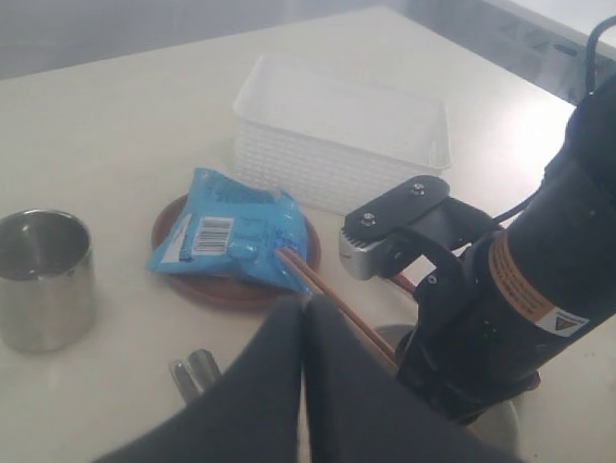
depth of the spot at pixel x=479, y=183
Roughly 65.0 cm.
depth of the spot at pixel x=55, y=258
Roughly 38.3 cm.
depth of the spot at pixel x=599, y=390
Roughly 45.2 cm.
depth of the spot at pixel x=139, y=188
Roughly 54.3 cm.
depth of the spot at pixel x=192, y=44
Roughly 80.4 cm.
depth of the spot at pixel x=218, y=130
Roughly 64.6 cm.
